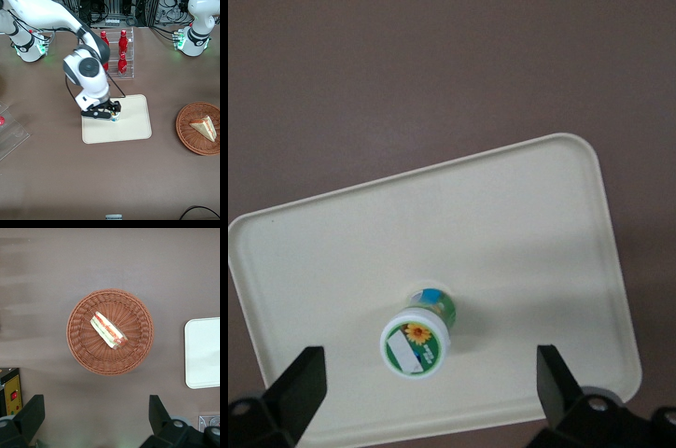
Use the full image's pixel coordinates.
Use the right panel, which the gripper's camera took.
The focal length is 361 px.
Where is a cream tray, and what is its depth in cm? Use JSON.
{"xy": [526, 233], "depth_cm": 34.7}
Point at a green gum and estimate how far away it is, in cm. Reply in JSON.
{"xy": [417, 341], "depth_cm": 28.3}
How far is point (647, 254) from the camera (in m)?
0.339
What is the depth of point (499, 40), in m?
0.333
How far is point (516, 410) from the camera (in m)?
0.366
